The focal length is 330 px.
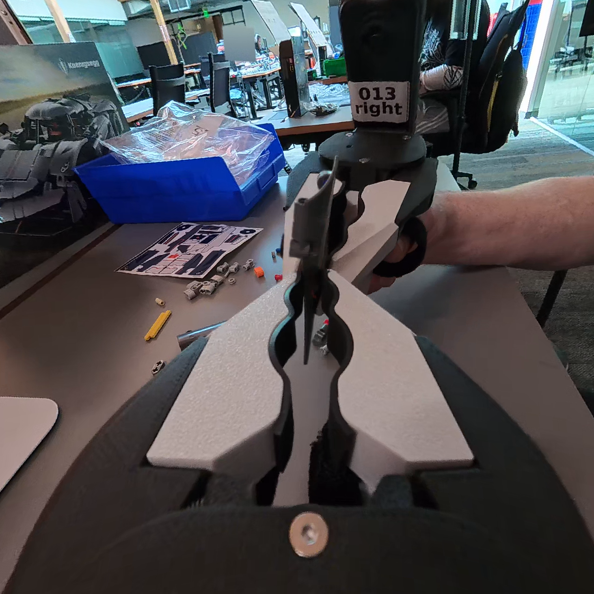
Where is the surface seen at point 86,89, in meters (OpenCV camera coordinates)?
(-0.355, -0.351, 0.584)

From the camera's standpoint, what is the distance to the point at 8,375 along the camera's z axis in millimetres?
325

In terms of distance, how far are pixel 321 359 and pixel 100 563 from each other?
0.233 meters

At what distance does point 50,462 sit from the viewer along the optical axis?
0.783 ft

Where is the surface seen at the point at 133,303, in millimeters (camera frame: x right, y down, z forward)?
(-190, 8, 393)

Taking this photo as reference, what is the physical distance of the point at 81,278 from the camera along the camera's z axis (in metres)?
0.468

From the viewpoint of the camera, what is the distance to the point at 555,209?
287 millimetres

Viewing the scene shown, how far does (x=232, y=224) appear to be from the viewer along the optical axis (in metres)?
0.533

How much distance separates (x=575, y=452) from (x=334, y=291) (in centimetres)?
18.8

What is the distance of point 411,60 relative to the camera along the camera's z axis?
0.191 m

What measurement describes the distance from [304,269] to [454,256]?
0.239m

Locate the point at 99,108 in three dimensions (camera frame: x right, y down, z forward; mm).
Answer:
(-347, -332, 607)

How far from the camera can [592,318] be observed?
3.957 ft

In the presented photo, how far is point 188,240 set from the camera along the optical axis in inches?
20.03

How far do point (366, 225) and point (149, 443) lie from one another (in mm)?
143

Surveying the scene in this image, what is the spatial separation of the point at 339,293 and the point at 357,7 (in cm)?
16.4

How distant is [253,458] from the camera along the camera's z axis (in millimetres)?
68

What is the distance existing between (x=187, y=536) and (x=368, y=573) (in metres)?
0.027
